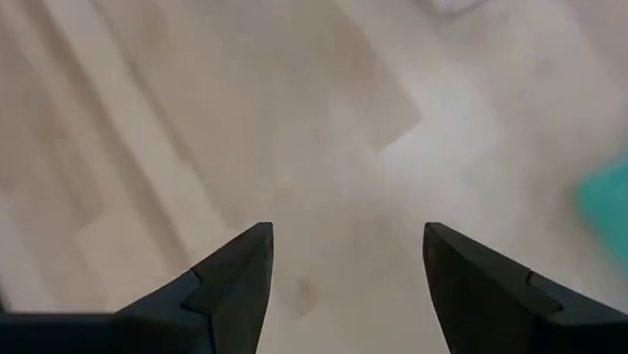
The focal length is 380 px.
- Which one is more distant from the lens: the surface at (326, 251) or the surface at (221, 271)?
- The surface at (326, 251)
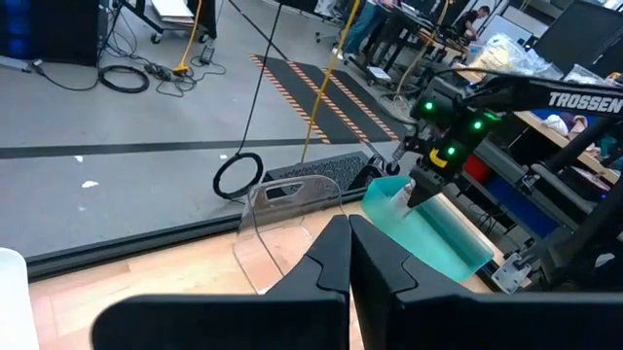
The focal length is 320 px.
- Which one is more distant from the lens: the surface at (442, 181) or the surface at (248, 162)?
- The surface at (248, 162)
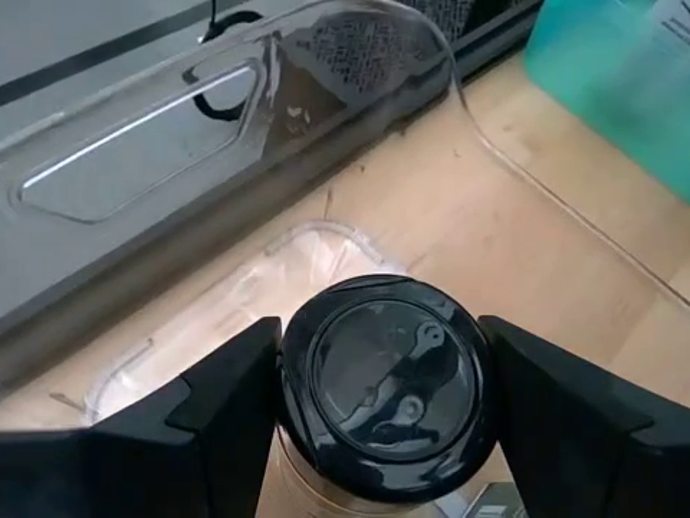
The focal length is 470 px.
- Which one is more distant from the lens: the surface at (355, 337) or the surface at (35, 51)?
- The surface at (35, 51)
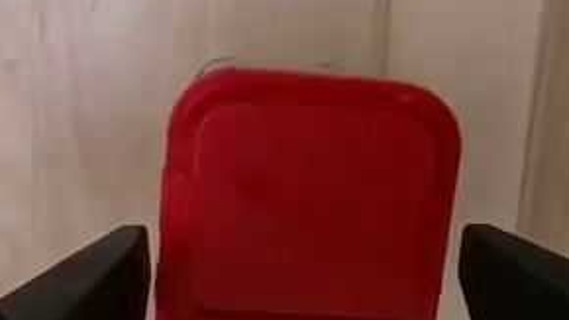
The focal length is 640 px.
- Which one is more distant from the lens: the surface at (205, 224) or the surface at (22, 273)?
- The surface at (22, 273)
